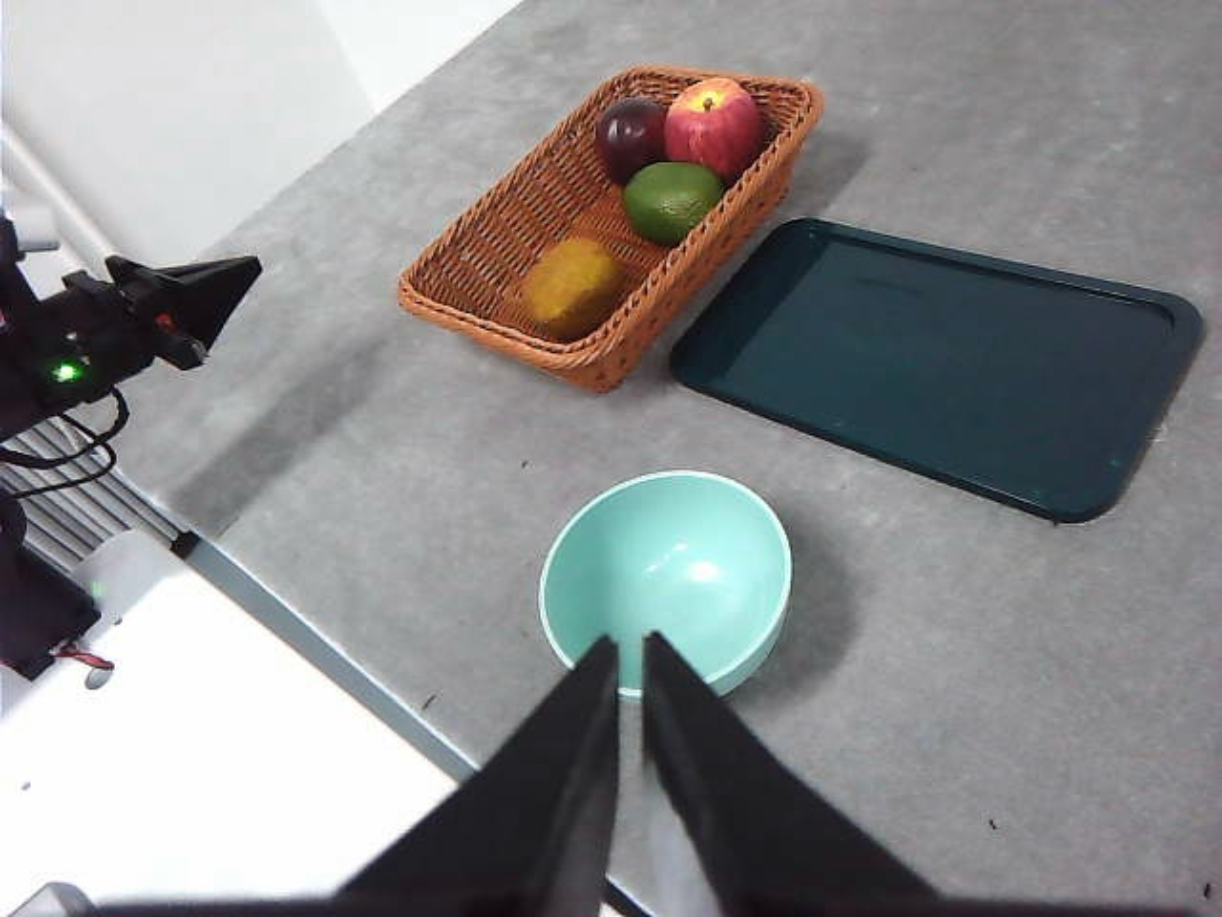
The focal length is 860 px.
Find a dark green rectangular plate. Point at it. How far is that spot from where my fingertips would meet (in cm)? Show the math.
Where the fingertips would meet: at (633, 662), depth ≈ 12.3 cm
Dark green rectangular plate: at (938, 360), depth ≈ 50.0 cm
Forward = object depth - fingertip depth = 50.0 - 12.3 = 37.7 cm
Right of the fingertips ≈ 18.0 cm
Down from the fingertips ≈ -8.5 cm
Distance = √(forward² + right² + down²) = √(37.7² + 18.0² + (-8.5)²) = 42.6 cm
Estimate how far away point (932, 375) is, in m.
0.494
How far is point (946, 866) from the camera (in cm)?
34.4
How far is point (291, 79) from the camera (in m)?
1.460
